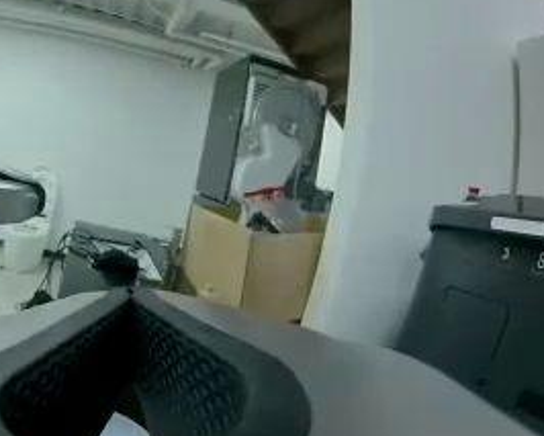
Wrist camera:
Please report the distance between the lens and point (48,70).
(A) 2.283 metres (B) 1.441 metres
A
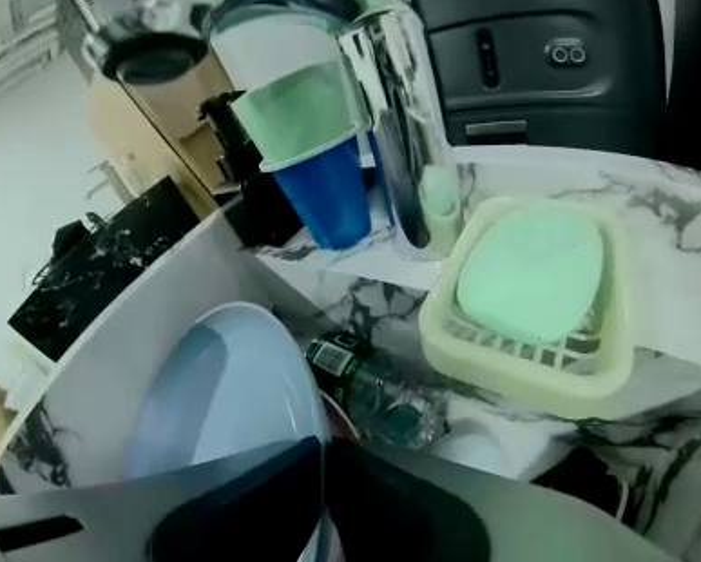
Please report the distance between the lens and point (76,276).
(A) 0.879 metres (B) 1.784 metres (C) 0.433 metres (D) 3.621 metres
C
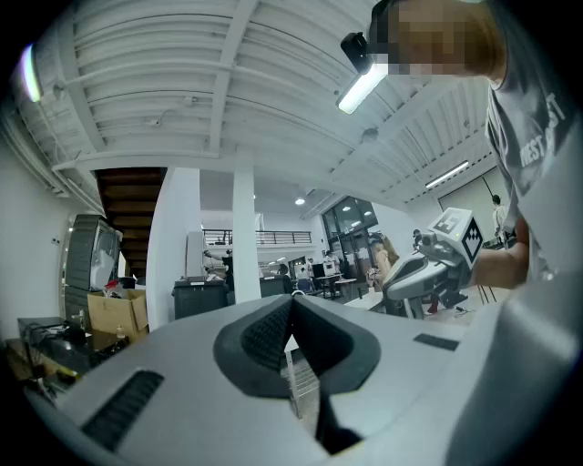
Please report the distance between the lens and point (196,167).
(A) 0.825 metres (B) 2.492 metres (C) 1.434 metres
C
